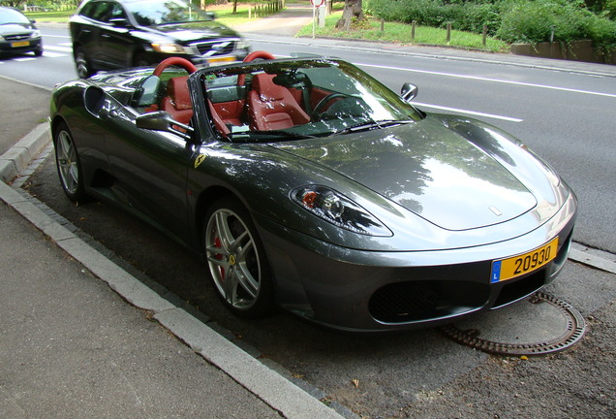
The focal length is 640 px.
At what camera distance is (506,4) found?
24.9 metres

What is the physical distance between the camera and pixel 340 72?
4.54m

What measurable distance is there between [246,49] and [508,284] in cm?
937

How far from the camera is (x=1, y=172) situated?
6.11 meters

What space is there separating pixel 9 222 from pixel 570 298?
403 cm

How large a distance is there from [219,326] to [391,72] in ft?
38.2

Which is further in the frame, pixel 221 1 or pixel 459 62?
pixel 221 1

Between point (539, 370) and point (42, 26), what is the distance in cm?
3788

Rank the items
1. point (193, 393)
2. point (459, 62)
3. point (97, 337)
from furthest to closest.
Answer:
point (459, 62) > point (97, 337) > point (193, 393)

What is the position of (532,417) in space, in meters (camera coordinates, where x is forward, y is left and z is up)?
(2.60, -0.92, -0.85)

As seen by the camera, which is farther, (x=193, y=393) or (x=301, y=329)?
(x=301, y=329)

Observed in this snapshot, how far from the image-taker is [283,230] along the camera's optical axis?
2990 millimetres

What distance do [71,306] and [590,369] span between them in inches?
106

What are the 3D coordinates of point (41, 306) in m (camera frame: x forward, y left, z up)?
(3.58, 1.50, -0.55)

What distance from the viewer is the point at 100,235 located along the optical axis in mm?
4852

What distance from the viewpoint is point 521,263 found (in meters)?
2.93

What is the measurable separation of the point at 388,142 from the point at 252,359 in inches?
59.9

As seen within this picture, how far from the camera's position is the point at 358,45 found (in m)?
21.7

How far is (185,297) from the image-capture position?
386cm

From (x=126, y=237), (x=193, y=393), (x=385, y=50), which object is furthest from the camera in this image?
(x=385, y=50)

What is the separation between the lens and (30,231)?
4.72 m

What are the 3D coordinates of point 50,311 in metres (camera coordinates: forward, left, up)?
(3.51, 1.42, -0.56)

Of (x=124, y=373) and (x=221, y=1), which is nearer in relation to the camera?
(x=124, y=373)
